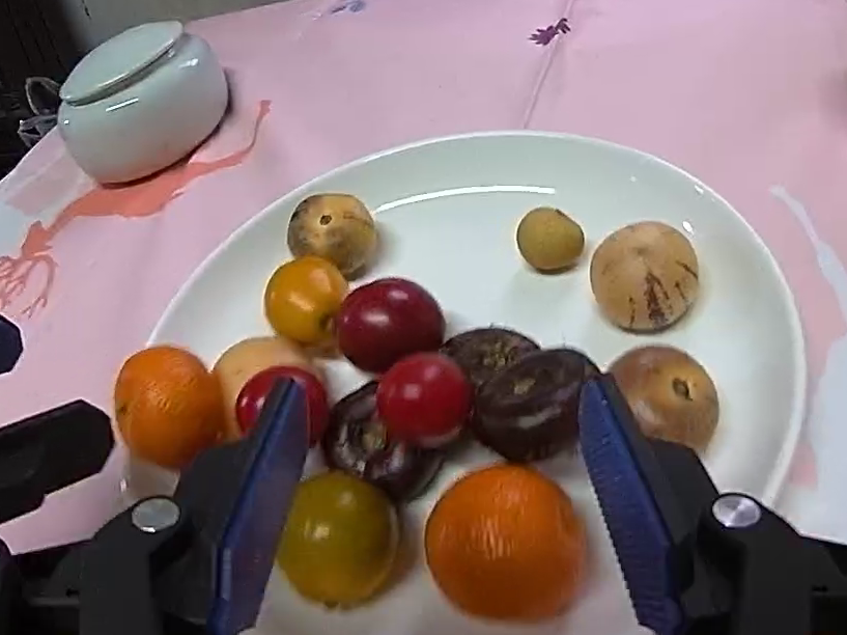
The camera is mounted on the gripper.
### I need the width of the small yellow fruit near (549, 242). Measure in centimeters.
About 2.9 centimeters.

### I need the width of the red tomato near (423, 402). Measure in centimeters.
About 2.9 centimeters.

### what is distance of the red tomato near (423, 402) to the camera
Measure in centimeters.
It's about 18.4 centimeters away.

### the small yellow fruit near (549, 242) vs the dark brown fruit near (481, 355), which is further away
The small yellow fruit is the farther one.

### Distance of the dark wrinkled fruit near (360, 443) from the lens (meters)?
It's roughly 0.200 meters from the lens.

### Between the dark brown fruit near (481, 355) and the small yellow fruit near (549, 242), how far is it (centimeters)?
About 6.7 centimeters, straight-line.

